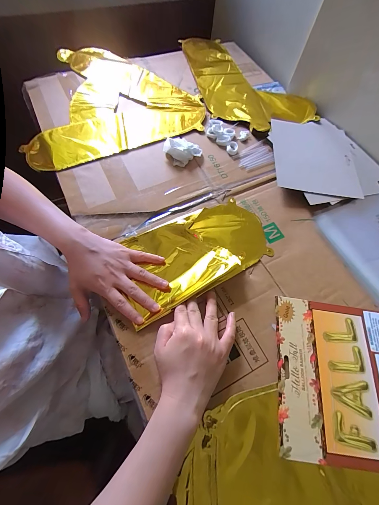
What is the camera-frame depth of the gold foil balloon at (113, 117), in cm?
53.6
